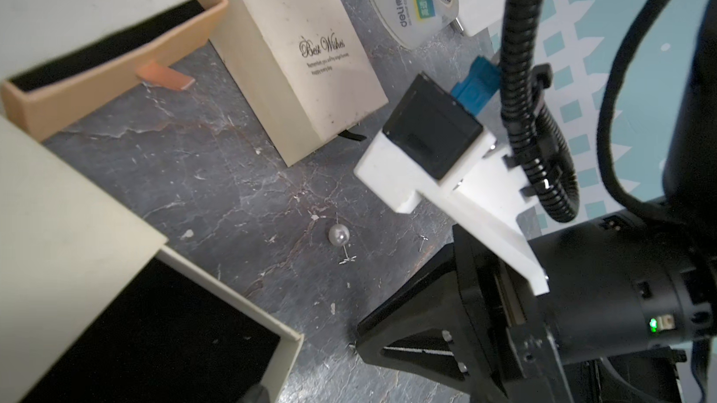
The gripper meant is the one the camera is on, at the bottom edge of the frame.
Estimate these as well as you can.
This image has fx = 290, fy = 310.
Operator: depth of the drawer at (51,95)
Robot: 3.3 inches.
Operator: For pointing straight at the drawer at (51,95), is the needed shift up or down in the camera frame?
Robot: Up.
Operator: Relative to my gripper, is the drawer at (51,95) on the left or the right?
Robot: Left.
